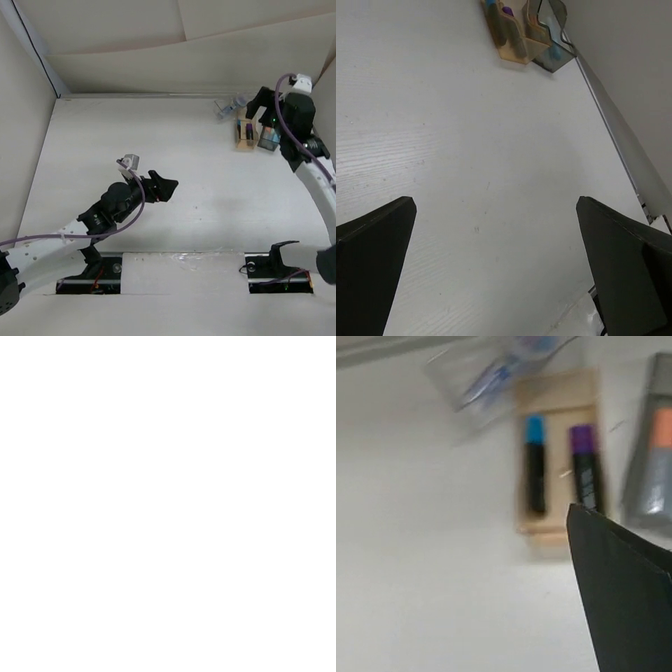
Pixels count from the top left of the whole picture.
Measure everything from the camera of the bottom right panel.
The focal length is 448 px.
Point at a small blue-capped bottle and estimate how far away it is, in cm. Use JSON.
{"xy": [527, 338], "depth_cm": 45.6}
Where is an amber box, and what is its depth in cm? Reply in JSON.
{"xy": [557, 513], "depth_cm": 44.5}
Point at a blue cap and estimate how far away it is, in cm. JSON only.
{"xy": [535, 429], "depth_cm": 46.0}
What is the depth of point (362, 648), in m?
0.450
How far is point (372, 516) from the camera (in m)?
0.508
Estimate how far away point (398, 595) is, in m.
0.462
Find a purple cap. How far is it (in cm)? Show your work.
Pixel: (581, 439)
Endpoints: (581, 425), (583, 454)
Apparent size = √((583 − 581)² + (454 − 425)²) = 29 px
True size ≈ 3.0 cm
Distance = focal length × true size / apparent size = 448 × 3.0 / 29 = 46.3 cm
